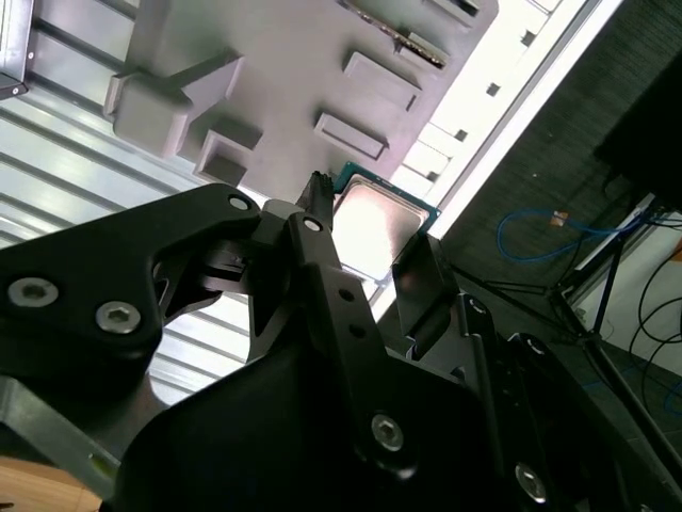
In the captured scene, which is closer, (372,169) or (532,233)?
(372,169)

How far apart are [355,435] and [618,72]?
1341 mm

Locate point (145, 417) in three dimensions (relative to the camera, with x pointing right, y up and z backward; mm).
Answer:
(-31, -26, -67)

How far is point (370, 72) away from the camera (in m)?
0.297

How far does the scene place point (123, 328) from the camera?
0.065 metres

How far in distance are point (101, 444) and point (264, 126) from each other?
29.6 cm

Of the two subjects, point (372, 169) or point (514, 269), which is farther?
point (514, 269)

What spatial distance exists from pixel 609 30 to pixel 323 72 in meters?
1.079

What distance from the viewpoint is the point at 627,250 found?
3.961ft

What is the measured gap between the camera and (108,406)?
0.066 m

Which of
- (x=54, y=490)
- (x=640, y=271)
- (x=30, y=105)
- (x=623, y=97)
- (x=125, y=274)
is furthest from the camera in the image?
(x=640, y=271)

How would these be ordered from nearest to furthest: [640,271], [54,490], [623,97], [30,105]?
1. [30,105]
2. [54,490]
3. [623,97]
4. [640,271]

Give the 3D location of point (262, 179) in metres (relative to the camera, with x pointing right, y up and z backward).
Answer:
(-0.064, 0.061, -0.352)

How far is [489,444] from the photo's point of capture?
3.01 inches

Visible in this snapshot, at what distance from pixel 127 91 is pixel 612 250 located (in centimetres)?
127.1

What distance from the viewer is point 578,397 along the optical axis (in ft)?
0.347

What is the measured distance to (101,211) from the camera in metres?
0.377

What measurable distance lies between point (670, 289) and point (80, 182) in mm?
1560

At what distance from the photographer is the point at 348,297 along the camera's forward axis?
9.3cm

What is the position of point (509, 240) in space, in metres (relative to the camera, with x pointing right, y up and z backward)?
(0.547, 0.039, -1.355)

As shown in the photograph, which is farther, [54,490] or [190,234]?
[54,490]

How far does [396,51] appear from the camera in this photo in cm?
29.6

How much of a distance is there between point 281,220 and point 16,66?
31.4 centimetres
